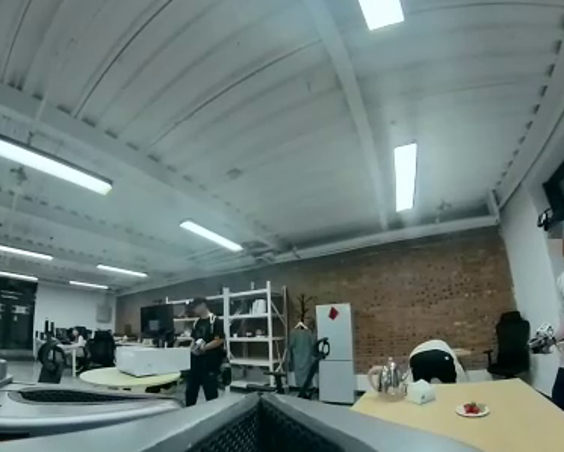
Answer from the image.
I'd like to know which is nearer the camera: the spot at [86, 322] or the spot at [145, 138]. Answer: The spot at [145, 138]
Check whether the spot at [151, 330] lies at a greater depth than the spot at [331, 162]. True or false? Answer: True
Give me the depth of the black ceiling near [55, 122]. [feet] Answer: Black ceiling not visible
